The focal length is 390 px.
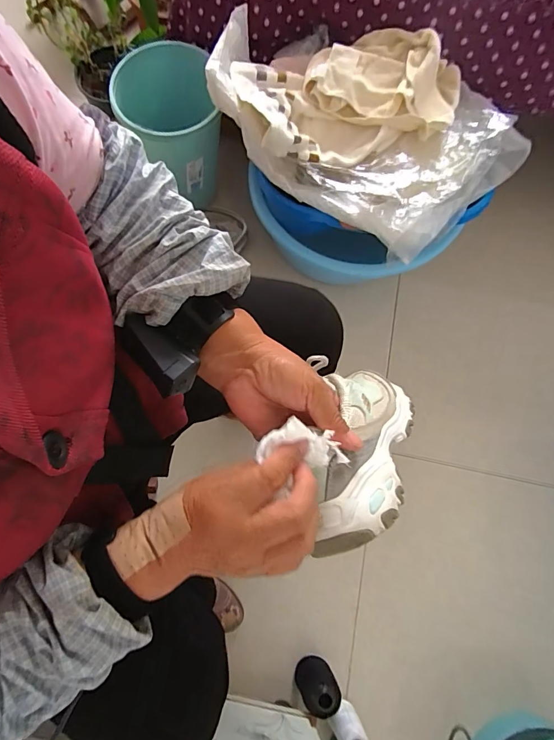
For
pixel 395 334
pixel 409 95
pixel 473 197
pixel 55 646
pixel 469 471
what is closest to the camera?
pixel 55 646

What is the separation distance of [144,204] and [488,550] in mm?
980

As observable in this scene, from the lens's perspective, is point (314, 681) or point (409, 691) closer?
point (314, 681)

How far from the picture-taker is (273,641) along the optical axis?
31.13 inches

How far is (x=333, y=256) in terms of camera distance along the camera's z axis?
2.779ft

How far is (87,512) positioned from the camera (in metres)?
0.32

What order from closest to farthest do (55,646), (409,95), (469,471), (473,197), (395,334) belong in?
(55,646) < (409,95) < (473,197) < (469,471) < (395,334)

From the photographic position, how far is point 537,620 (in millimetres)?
942

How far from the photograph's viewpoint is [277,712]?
0.69m

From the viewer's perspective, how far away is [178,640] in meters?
0.42

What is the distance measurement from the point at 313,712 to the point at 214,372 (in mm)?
730

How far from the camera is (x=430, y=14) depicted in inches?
29.79

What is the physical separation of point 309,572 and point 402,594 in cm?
19.8

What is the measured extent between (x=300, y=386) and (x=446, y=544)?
0.77m

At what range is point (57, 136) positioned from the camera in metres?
0.23

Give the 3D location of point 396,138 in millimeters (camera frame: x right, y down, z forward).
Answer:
(193, -396, 742)

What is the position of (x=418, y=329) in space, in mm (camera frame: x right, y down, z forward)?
(325, -92, 1031)

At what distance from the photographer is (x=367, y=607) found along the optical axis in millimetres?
831

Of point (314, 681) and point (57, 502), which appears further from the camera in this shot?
point (314, 681)

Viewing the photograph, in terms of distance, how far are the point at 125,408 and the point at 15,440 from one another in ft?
0.45

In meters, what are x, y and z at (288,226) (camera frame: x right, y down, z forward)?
(0.010, -0.288, 0.832)

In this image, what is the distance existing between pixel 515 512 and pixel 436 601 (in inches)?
9.99

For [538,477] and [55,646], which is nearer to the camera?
[55,646]
